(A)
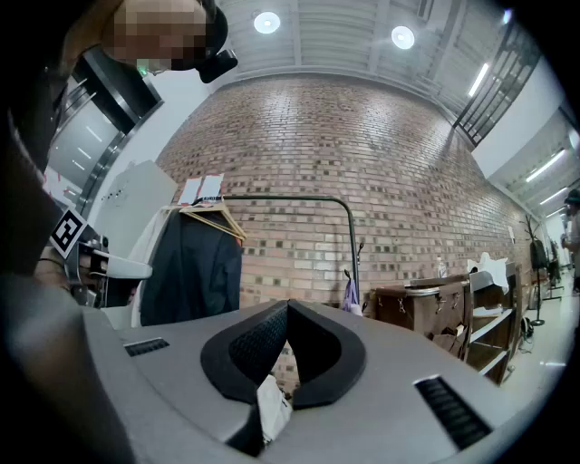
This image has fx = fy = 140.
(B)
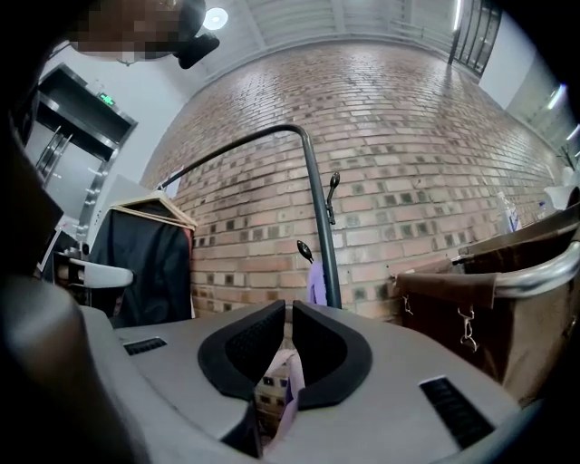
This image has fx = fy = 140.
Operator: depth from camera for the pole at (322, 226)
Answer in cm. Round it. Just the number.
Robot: 25
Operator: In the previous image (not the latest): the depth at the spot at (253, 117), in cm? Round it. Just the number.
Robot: 145
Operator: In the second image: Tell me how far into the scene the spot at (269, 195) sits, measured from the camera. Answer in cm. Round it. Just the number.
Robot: 58
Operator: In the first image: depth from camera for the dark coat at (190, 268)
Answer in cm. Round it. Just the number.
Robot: 56
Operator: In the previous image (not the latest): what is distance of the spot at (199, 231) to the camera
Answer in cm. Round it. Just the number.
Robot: 64
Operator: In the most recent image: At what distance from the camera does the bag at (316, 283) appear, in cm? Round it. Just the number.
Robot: 21
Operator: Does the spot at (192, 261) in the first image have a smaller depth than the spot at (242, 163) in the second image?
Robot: Yes.
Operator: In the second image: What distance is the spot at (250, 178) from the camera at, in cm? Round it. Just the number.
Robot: 64
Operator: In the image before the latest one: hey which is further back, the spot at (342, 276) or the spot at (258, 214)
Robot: spot at (258, 214)
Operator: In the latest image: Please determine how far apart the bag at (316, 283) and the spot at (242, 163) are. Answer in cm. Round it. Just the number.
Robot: 73
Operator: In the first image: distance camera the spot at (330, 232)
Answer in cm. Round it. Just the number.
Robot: 91
